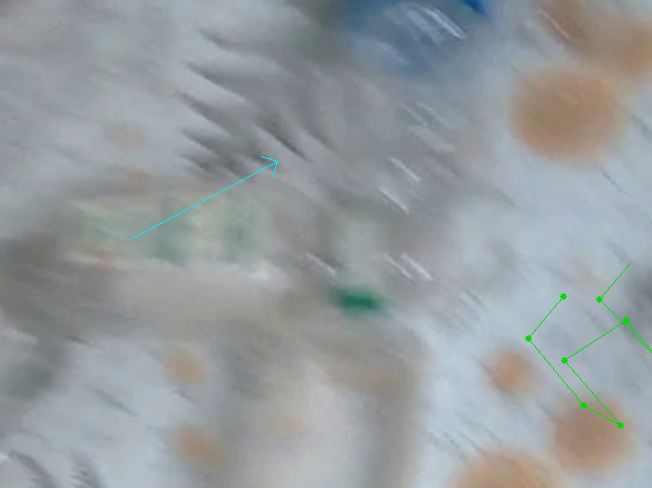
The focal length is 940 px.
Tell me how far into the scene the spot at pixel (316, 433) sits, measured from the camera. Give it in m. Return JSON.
{"estimate_m": 0.382}
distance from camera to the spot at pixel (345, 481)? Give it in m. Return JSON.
{"estimate_m": 0.372}
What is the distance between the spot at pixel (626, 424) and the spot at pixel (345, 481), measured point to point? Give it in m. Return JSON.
{"estimate_m": 0.108}
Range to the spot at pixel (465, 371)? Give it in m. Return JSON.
{"estimate_m": 0.386}
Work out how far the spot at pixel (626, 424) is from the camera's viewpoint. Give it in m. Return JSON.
{"estimate_m": 0.370}
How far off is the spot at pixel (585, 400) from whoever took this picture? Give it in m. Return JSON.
{"estimate_m": 0.376}
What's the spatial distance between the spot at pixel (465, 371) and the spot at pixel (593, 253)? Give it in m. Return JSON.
{"estimate_m": 0.071}
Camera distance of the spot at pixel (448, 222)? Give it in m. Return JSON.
{"estimate_m": 0.415}
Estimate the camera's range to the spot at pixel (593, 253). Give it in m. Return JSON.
{"estimate_m": 0.402}
